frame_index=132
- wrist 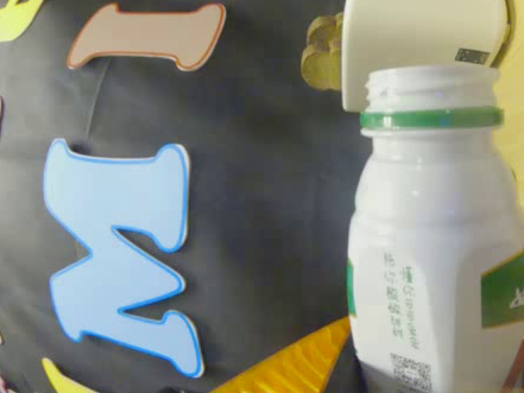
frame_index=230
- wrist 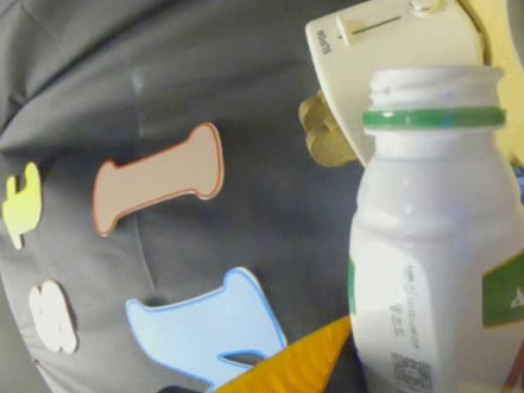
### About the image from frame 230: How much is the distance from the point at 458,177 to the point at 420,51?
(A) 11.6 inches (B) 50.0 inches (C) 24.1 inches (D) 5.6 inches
A

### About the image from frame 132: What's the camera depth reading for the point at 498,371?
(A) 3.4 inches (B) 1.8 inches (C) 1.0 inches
A

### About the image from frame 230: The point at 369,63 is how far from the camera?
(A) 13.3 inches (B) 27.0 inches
A

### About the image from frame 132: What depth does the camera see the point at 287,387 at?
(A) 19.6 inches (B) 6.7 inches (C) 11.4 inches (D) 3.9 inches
D

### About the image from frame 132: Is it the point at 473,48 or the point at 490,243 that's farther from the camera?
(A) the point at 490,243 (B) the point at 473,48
B

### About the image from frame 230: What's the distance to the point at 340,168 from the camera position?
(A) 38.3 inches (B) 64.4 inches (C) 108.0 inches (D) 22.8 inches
D

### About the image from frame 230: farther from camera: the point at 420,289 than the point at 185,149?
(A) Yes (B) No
B

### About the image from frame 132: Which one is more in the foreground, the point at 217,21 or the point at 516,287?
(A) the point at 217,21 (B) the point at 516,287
B

